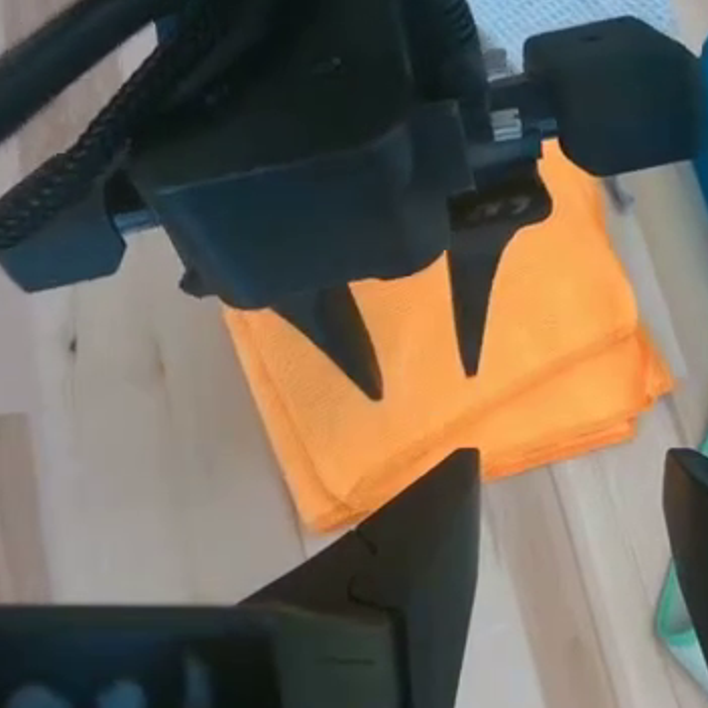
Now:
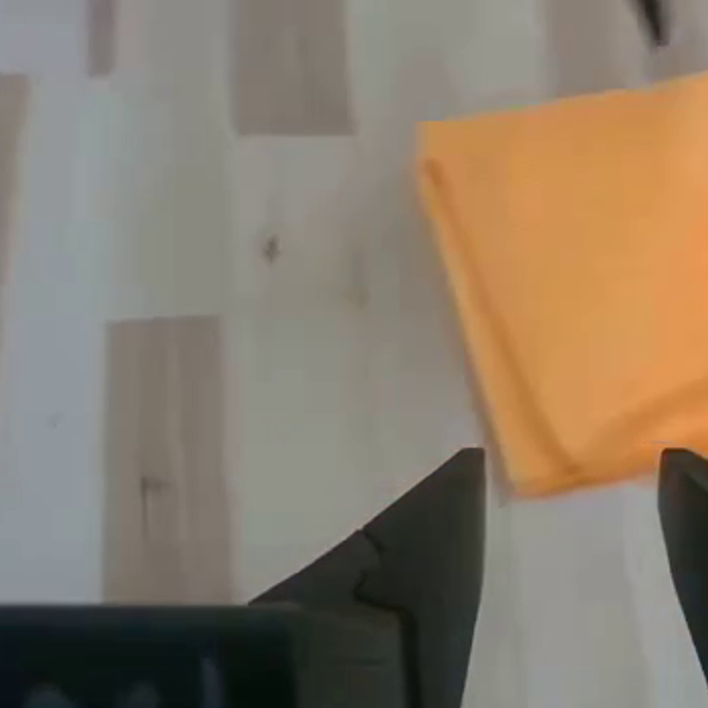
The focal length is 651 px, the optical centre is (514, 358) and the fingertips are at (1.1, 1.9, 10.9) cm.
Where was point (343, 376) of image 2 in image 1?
[149, 450]
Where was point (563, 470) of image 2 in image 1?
[339, 508]
